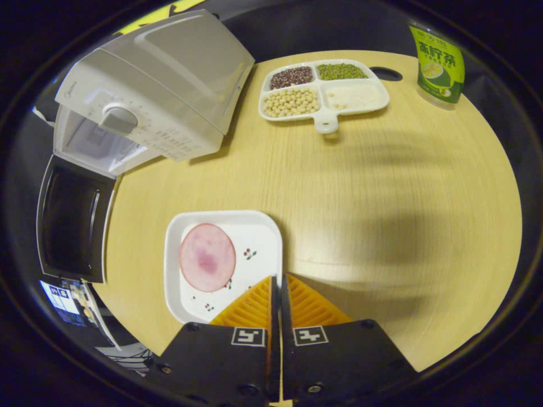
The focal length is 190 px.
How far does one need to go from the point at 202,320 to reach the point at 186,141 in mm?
237

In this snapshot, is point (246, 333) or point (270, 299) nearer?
point (246, 333)

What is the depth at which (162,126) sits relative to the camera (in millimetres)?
146

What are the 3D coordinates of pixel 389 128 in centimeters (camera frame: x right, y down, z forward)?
(12.3, -9.1, 14.5)

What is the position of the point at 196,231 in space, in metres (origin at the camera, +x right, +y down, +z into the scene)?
(-0.086, 0.036, 0.192)

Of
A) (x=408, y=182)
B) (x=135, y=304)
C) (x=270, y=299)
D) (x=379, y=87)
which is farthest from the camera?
(x=135, y=304)

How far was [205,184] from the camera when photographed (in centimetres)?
22.4

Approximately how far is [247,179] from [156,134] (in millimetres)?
122

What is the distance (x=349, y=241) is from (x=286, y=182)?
3.42 inches

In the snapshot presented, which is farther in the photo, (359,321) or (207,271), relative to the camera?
(207,271)

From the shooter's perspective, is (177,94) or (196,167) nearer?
(177,94)

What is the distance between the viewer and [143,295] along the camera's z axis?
0.733ft

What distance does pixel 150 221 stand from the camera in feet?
0.84

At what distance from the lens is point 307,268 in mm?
144

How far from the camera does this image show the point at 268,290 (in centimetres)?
12.0

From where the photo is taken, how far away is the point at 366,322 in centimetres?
6.0

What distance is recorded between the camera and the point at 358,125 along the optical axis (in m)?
0.16

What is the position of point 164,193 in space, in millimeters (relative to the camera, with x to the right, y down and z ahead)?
(-176, -21, 260)

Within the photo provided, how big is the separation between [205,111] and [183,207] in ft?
0.48

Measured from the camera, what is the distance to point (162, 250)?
0.22m

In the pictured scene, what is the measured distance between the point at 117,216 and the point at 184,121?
1.196ft

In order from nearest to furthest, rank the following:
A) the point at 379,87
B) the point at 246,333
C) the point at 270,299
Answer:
the point at 246,333, the point at 270,299, the point at 379,87

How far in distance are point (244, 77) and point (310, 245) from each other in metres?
0.31
